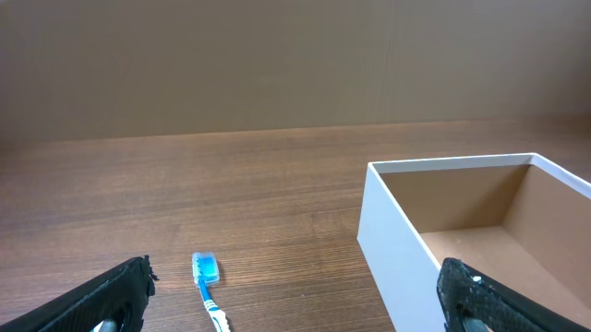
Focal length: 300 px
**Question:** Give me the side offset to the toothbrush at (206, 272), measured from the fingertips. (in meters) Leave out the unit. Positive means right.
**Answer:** -0.086

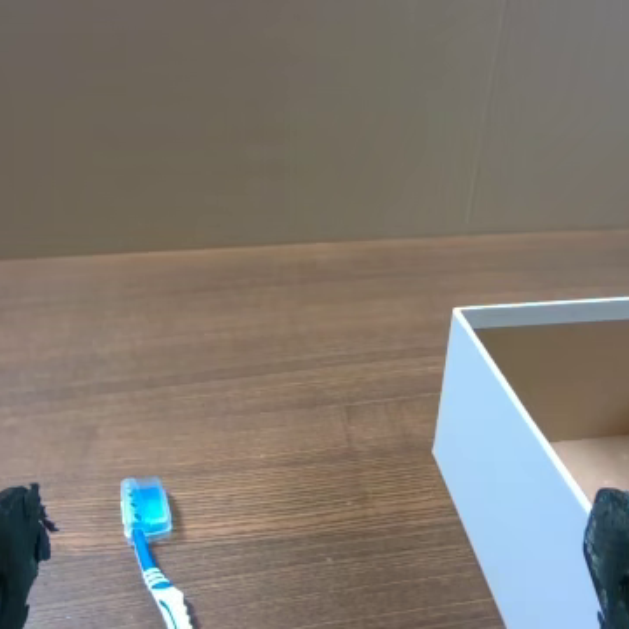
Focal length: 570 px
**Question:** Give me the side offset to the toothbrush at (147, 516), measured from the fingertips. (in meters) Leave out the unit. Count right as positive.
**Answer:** -0.085

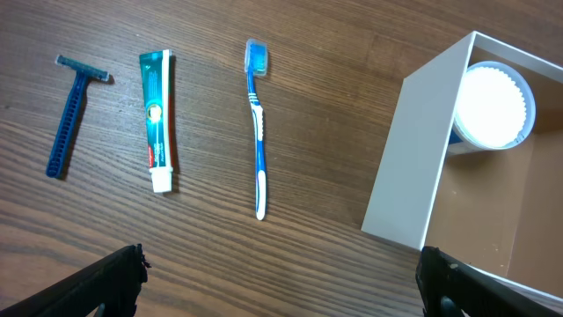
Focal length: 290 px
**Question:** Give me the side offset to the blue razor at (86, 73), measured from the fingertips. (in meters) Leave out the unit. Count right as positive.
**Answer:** -0.192

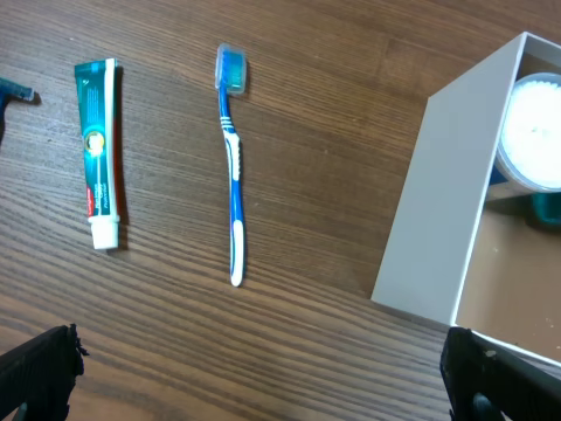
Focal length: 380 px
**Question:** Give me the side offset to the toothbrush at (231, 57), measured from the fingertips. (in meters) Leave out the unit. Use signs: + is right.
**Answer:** -0.023

